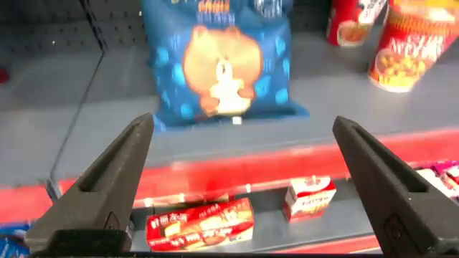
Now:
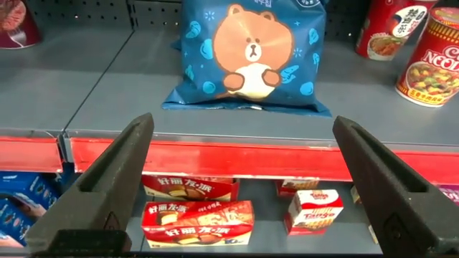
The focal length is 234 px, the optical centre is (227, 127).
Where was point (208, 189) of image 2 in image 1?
hidden
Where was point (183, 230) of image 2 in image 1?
[187, 237]
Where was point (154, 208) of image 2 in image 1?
[156, 221]
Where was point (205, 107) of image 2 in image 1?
[187, 127]
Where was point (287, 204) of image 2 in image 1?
[284, 194]
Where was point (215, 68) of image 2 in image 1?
[189, 91]
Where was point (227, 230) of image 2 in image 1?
[230, 230]
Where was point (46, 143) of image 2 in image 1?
[35, 190]
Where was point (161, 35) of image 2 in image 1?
[133, 53]
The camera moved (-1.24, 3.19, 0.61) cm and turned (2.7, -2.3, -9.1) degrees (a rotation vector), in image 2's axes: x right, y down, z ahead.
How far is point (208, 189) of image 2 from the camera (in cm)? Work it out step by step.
In image 1: hidden, so can't triangulate
Depth by eye: about 60.6 cm
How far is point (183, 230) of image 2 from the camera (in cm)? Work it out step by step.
In image 1: (187, 237)
Lens distortion: small
Corrected for the turn = (187, 237) rotated by (-2.7, 2.3, 9.1) degrees = (178, 243)
Disparity in y = 243 - 230 = 13 px
Pixels from centre = 243 - 127 = 116 px
Depth = (focal length * move down - pixels from centre * move ahead) / disparity = (234 * 3.19 - 116 * 0.61) / 13 = (746.46 - 70.76) / 13 = 675.7 / 13 = 52.0 cm
